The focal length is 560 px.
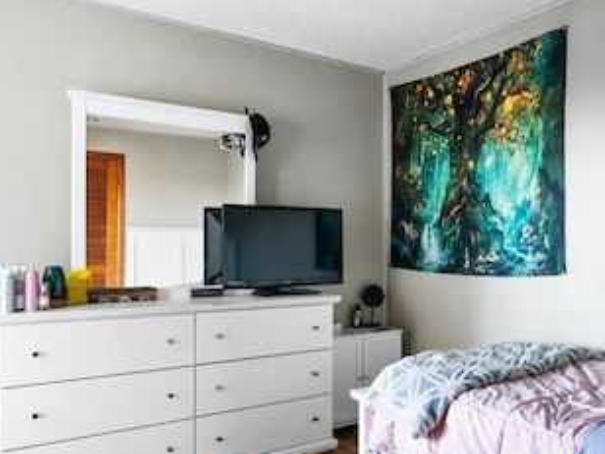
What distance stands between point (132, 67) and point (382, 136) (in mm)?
1735

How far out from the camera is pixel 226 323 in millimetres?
3056

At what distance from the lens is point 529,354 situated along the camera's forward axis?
2402mm

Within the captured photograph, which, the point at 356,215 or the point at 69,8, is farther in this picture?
the point at 356,215

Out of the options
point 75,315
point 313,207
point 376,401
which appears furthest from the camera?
point 313,207

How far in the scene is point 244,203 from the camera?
3.58m

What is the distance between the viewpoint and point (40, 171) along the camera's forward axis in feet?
10.4

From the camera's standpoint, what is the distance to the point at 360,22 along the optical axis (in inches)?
132

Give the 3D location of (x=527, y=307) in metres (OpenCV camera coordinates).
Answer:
(1.27, 0.45, 2.97)

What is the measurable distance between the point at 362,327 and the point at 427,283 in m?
0.56

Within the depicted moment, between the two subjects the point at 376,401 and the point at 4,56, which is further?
the point at 4,56

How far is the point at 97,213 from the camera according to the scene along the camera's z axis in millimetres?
3239

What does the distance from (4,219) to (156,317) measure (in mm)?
886

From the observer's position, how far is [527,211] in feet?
9.68

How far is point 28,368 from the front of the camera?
268 cm

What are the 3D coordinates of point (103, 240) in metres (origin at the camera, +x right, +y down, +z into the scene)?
(-1.00, 0.08, 3.24)

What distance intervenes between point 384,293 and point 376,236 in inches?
16.8

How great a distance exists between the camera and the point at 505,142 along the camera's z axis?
10.2 feet

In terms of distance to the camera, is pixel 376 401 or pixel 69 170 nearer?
pixel 376 401

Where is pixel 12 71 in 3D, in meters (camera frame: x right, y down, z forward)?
(-1.37, -0.75, 3.13)

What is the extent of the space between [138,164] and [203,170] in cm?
35

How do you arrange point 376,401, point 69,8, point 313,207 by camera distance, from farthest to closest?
point 313,207, point 69,8, point 376,401

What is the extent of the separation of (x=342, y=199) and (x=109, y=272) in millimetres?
1582
